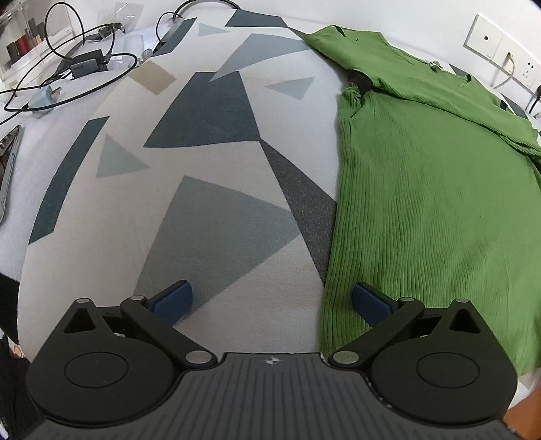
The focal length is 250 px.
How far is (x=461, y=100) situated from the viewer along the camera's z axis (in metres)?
0.262

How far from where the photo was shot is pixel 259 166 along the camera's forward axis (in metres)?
0.195

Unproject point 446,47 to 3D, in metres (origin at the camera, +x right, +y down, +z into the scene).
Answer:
(0.361, -0.371, 0.333)

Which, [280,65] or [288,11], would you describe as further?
[288,11]

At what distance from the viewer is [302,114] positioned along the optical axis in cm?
22.4

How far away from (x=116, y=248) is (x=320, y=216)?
15.0cm

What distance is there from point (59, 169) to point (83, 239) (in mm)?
91

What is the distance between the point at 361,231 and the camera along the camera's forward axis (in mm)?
169

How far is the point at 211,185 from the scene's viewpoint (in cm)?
18.7

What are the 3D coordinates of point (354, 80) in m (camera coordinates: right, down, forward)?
(0.089, -0.159, 0.234)

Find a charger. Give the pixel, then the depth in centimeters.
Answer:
[85,64], 25.7 centimeters

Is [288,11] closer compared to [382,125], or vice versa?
[382,125]

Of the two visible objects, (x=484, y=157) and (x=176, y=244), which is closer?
(x=176, y=244)

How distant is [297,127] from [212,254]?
13.4cm

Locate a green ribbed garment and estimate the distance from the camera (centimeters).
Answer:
[423,190], 18.8 centimeters

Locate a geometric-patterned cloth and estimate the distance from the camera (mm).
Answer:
(203, 162), 197 mm

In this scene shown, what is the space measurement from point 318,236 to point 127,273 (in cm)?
13.4

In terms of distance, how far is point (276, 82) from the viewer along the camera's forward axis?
0.250 metres

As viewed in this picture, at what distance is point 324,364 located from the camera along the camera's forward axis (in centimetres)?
5.9

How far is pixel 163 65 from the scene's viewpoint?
26.9 cm
